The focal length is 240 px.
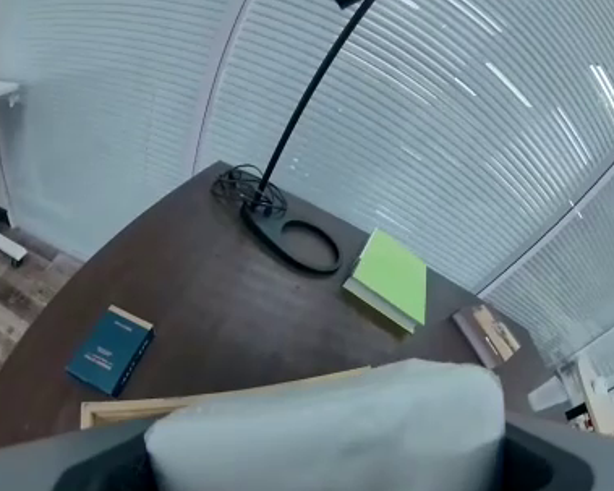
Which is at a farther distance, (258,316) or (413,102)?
(413,102)

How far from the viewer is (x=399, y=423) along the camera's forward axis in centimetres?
5.2

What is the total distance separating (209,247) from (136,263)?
0.104 metres

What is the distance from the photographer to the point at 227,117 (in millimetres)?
617

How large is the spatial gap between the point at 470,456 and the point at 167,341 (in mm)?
278

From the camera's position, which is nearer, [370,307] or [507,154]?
[370,307]

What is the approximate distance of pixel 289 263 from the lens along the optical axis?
1.320 ft

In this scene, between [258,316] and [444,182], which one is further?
[444,182]

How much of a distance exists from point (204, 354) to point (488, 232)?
82.9 centimetres

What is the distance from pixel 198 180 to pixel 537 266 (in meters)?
1.079

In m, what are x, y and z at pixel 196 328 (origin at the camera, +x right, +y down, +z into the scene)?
(-0.128, 0.089, 0.260)

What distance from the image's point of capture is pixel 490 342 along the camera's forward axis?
426 millimetres

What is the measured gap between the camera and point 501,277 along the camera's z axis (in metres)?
0.718

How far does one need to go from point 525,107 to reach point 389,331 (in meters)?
0.671

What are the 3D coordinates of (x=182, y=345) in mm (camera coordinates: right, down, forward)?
(-137, 102, 237)

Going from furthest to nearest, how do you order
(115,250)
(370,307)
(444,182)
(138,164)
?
1. (138,164)
2. (444,182)
3. (370,307)
4. (115,250)

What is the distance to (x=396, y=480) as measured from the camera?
47 mm

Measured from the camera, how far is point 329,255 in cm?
46.3

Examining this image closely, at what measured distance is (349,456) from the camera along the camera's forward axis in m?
0.050

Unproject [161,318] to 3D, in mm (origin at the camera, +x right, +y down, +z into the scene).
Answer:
(-166, 75, 252)

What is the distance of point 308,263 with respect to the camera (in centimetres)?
40.4

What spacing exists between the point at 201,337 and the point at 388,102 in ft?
2.026

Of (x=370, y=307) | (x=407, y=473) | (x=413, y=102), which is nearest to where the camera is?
(x=407, y=473)
